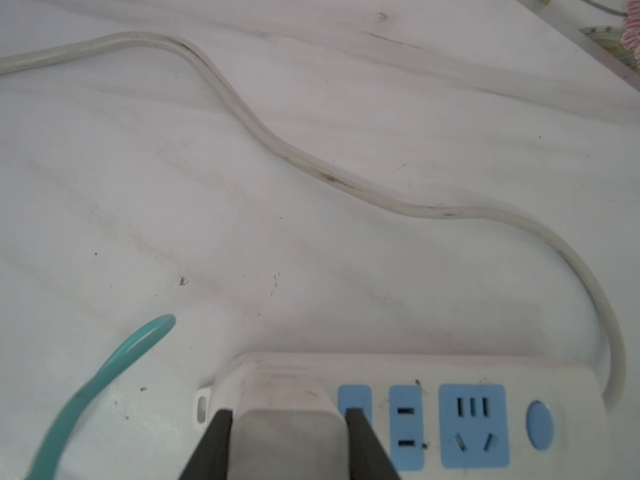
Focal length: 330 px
TCP lateral offset to the power strip at (574, 388) (millimetres) ... 138 to the right
tool tip to the power strip at (574, 388) along axis (millimetres) ... 52
